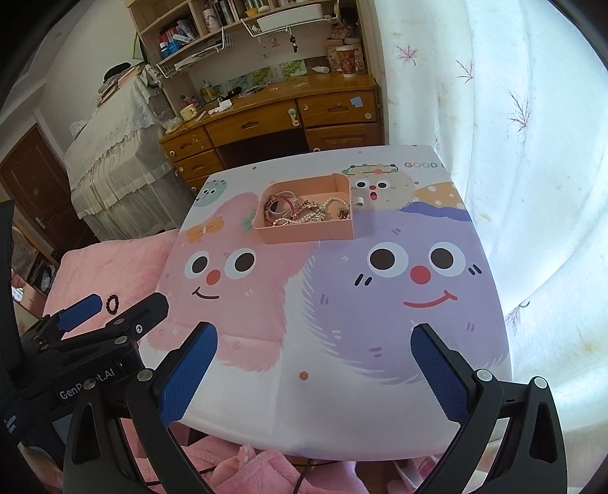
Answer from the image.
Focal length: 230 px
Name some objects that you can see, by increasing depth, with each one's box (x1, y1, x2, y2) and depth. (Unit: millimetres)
pink storage box: [253, 174, 354, 244], 470 mm
wooden desk: [160, 73, 383, 195], 867 mm
brown wooden door: [306, 124, 381, 151], 960 mm

